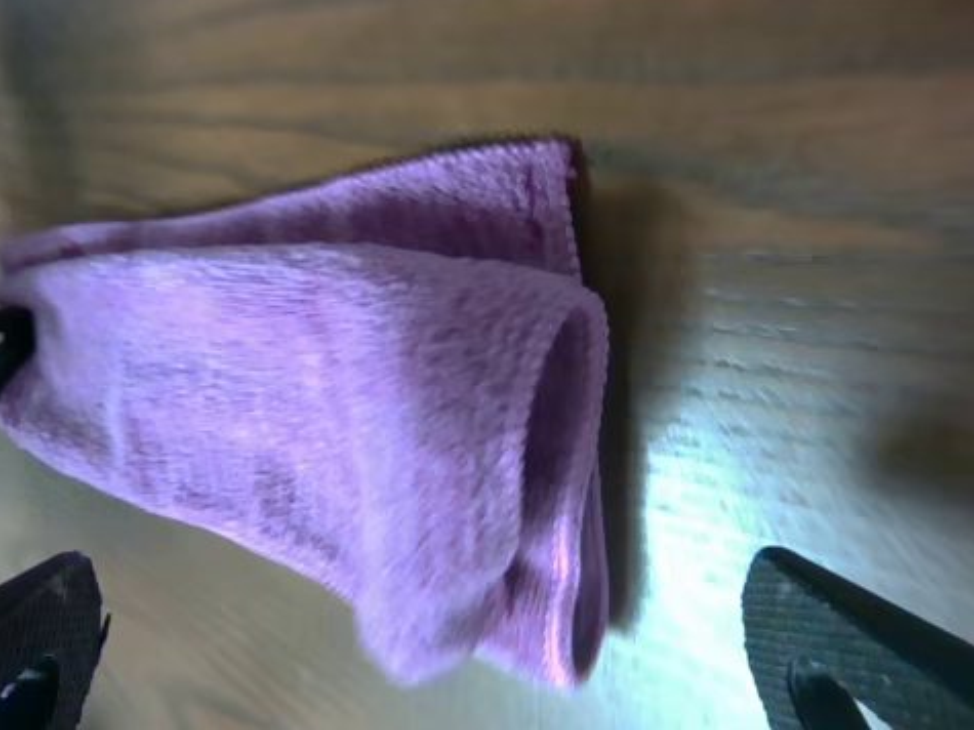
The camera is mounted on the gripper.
The lateral offset of the cloth near (310,378) from the gripper fingertips is 1.1 inches to the left.
The range from the camera to the cloth near (310,378) is 6.8 inches.
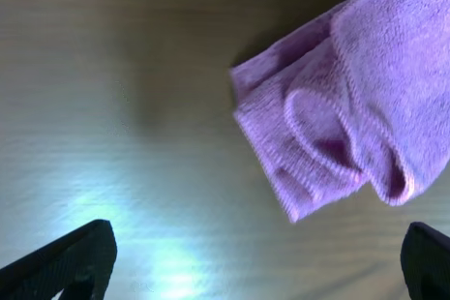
The lateral offset of the cloth near (362,126) from the gripper fingertips is 2.2 inches to the right.
The range from the camera to the cloth near (362,126) is 6.3 inches.
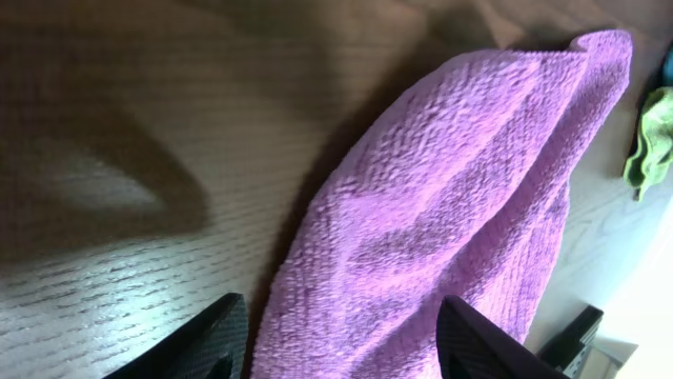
The lateral offset of the cloth near (437,211) from the gripper fingertips is 1.9 inches to the right.
The range from the camera to the cloth near (437,211) is 6.6 inches.
